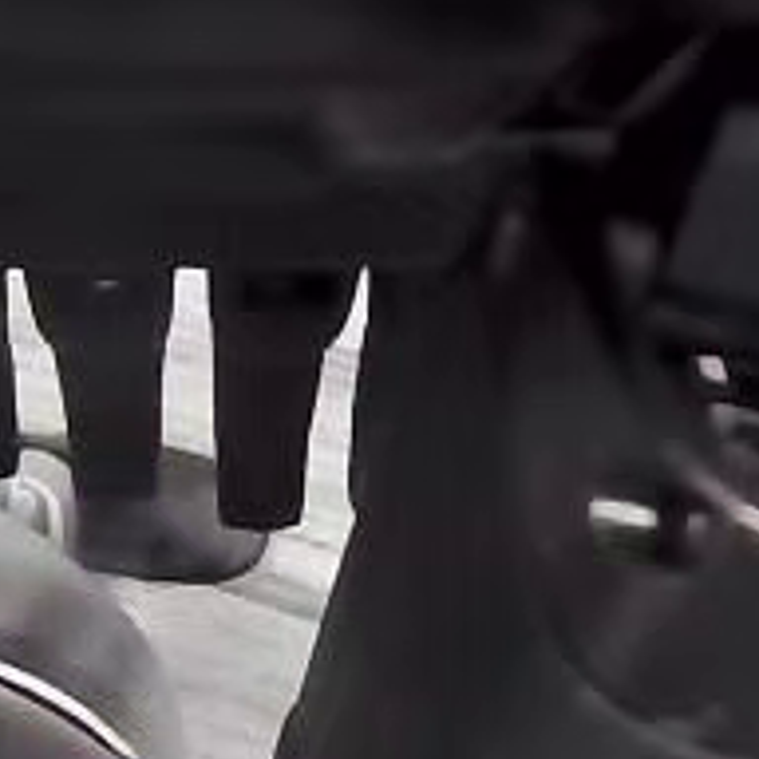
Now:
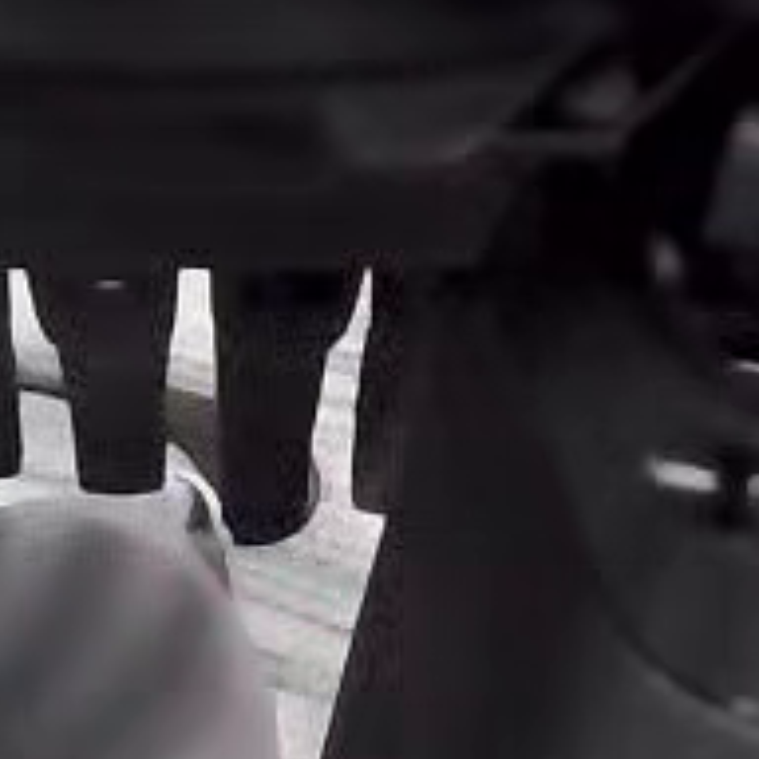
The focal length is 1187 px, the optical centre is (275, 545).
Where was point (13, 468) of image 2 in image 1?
on the gripper
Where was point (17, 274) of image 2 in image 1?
on the gripper
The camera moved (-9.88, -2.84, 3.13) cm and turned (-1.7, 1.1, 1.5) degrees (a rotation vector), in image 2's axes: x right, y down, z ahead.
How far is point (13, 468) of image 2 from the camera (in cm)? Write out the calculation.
Same point in image 1: it moves with the camera, so can't triangulate
Estimated depth ~ 6.2 cm
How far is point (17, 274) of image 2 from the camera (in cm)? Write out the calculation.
Same point in image 1: it moves with the camera, so can't triangulate
Estimated depth ~ 6.2 cm
